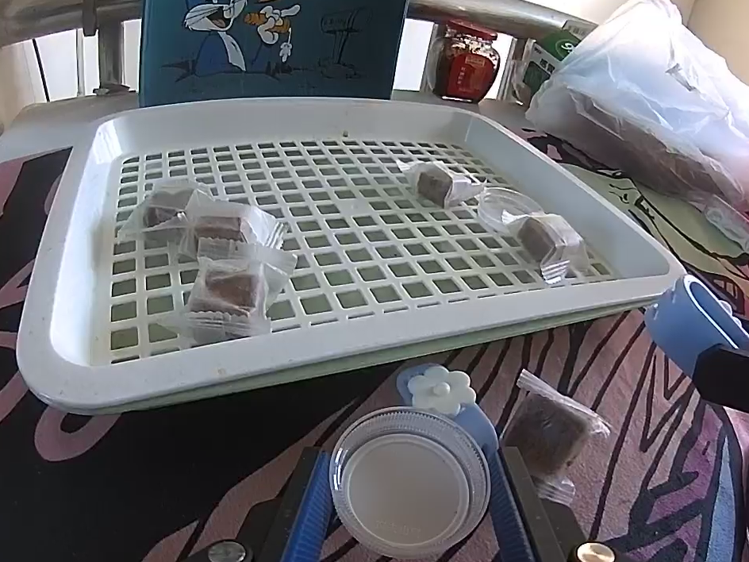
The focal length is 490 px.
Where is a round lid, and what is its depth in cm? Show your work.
Position in the image: (409, 475)
Endpoints: (402, 408), (419, 556)
Size in the image = sqrt((419 - 402)**2 + (556 - 408)**2) = 149 px
True size ~ 4.0 cm
Depth = focal length * true size / size in the image = 490 * 4.0 / 149 = 13.2 cm
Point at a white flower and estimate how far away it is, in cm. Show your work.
Position in the image: (440, 392)
Endpoints: (408, 383), (475, 398)
Size in the image = sqrt((475 - 408)**2 + (398 - 383)**2) = 69 px
True size ~ 2.3 cm
Depth = focal length * true size / size in the image = 490 * 2.3 / 69 = 16.3 cm
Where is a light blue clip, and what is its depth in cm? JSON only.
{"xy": [687, 321], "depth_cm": 13.6}
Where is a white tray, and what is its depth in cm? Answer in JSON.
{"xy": [383, 256], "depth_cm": 23.6}
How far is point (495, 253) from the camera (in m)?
0.260
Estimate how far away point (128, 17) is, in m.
0.369
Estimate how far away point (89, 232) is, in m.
0.191
